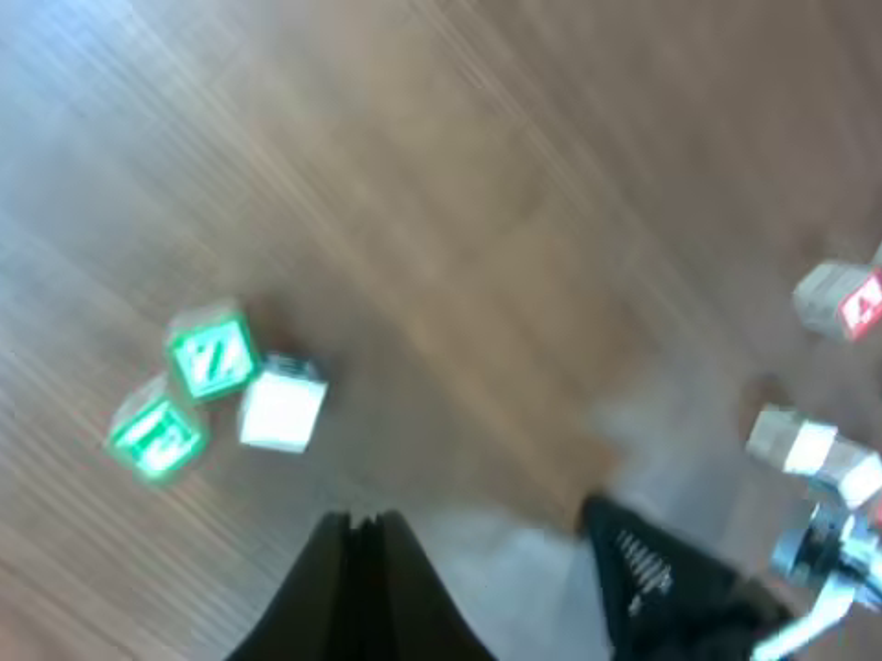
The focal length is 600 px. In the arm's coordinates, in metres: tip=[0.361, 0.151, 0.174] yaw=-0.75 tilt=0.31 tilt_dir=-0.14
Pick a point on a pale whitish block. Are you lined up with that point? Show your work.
Pale whitish block: pixel (283, 397)
Going straight down, the gripper lands at: (260, 294)
Gap right in the picture ~ 0.006 m
Gap up in the picture ~ -0.040 m
Picture right, in the arm's axes = (cos(yaw), sin(yaw)) = (cos(-0.75), sin(-0.75)) = (0.732, -0.682)
Picture up, in the arm's axes = (-sin(yaw), cos(yaw)) = (0.682, 0.732)
Move = gap right * picture right + gap up * picture up = 0.006 * (0.732, -0.682) + (-0.040) * (0.682, 0.732) = (-0.023, -0.033) m
Target = tip + move = (0.361, 0.151) + (-0.023, -0.033) = (0.338, 0.118) m
Distance to move = sqrt((-0.023)**2 + (-0.033)**2) = 0.040 m
Lined up (within 0.02 m)? 0.040 >= 0.02, so no
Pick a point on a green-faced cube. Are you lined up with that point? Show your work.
Green-faced cube: pixel (210, 342)
Going straight down, the gripper lands at: (260, 294)
Gap right in the picture ~ -0.024 m
Gap up in the picture ~ -0.013 m
Picture right, in the arm's axes = (cos(yaw), sin(yaw)) = (cos(-0.75), sin(-0.75)) = (0.732, -0.682)
Picture up, in the arm's axes = (-sin(yaw), cos(yaw)) = (0.682, 0.732)
Move = gap right * picture right + gap up * picture up = -0.024 * (0.732, -0.682) + (-0.013) * (0.682, 0.732) = (-0.026, 0.007) m
Target = tip + move = (0.361, 0.151) + (-0.026, 0.007) = (0.335, 0.158) m
Distance to move = sqrt((-0.026)**2 + 0.007**2) = 0.027 m
Lined up (within 0.02 m)? 0.027 >= 0.02, so no
